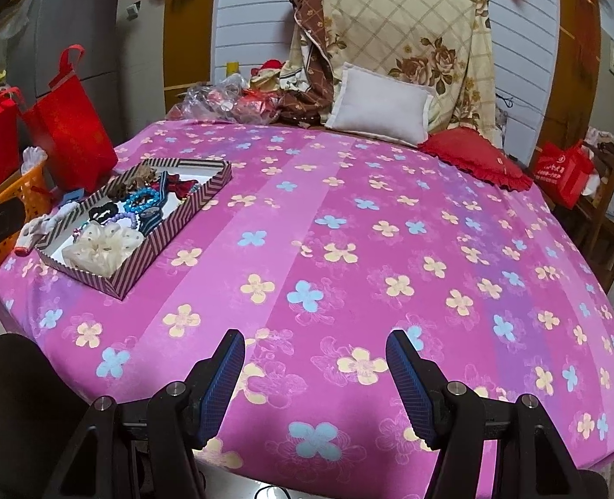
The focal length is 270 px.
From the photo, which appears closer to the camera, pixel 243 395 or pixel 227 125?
pixel 243 395

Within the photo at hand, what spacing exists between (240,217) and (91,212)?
0.934 ft

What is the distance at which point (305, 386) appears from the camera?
0.668 feet

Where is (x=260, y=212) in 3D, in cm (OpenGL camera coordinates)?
(-7.1, 5.8, -40.7)

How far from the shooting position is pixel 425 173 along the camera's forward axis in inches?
24.29

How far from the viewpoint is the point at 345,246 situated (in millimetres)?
354

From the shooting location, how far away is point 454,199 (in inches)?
20.50

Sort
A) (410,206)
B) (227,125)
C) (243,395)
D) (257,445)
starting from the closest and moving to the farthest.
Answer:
(257,445)
(243,395)
(410,206)
(227,125)

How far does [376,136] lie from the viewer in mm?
948

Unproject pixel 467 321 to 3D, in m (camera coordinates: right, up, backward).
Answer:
(0.187, -0.081, -0.264)

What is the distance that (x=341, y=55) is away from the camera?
959 mm

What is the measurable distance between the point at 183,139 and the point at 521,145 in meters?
1.536

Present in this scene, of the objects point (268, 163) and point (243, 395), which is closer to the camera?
point (243, 395)

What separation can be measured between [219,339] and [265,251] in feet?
0.442

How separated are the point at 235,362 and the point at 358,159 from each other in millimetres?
620

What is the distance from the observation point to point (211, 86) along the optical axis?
3.194 ft

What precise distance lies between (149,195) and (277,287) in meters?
0.323

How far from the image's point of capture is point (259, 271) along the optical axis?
1.005 ft

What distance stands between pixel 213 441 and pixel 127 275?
0.204m

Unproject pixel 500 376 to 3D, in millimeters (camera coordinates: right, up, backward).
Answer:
(206, -131, -205)

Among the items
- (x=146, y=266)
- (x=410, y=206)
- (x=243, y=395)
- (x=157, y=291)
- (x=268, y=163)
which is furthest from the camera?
(x=268, y=163)

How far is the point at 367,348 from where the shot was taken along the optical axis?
0.776ft

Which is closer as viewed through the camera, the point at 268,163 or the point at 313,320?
the point at 313,320
